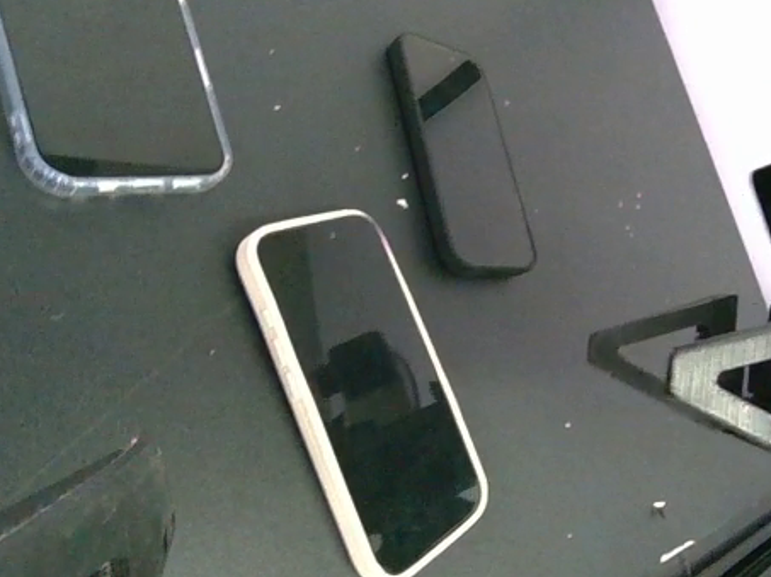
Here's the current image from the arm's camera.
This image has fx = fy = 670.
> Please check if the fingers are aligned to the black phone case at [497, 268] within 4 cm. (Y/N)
N.
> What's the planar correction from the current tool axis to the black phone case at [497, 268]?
1.0 cm to the right, then 9.7 cm down.
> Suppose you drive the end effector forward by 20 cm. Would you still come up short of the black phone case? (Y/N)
Y.
